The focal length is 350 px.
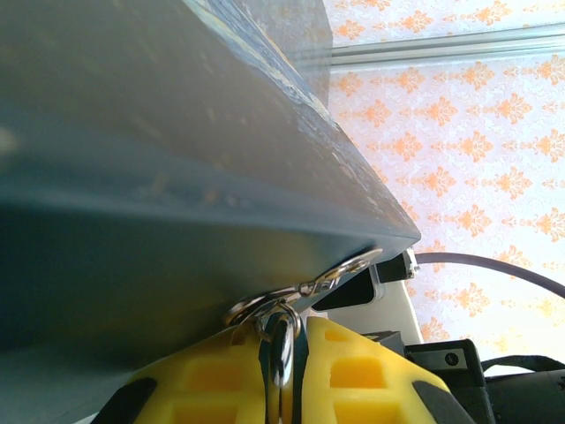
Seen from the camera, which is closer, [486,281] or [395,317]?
[395,317]

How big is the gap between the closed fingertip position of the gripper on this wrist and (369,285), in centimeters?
11.1

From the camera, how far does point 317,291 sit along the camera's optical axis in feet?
0.29

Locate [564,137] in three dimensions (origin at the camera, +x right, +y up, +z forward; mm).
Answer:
(508, 134, 610)

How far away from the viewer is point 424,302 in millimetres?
640

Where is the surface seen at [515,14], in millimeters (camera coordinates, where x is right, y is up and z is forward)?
(414, 346, 601)

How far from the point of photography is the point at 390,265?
0.20 m

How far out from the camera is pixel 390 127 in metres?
0.71

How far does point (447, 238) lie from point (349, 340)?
2.103 ft

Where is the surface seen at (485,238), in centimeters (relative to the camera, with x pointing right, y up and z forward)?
(37.6, -4.7, 62.7)

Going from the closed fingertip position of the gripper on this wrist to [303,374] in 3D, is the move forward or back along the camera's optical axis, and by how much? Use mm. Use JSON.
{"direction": "back", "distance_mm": 28}

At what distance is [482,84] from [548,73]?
0.11 m

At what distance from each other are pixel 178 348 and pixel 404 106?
732mm

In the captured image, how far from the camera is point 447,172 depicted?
2.178ft

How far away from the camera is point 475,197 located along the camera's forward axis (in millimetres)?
642

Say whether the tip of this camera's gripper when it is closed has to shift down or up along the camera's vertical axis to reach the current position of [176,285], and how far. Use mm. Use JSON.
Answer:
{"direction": "up", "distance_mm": 23}

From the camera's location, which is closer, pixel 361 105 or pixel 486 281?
pixel 486 281

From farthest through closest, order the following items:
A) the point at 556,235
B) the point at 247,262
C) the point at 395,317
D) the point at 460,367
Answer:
the point at 556,235 > the point at 395,317 > the point at 460,367 > the point at 247,262

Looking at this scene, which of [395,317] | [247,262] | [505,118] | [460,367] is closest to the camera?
[247,262]

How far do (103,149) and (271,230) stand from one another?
29 millimetres

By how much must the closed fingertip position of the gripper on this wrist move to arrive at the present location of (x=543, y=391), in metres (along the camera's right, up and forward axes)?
(0.144, -0.063, 0.095)

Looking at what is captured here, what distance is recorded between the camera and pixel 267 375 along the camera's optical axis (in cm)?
6.4

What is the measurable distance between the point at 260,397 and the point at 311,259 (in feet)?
0.09

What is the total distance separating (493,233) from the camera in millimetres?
624

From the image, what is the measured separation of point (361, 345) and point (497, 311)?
65.7 centimetres

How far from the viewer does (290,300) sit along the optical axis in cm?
8.7
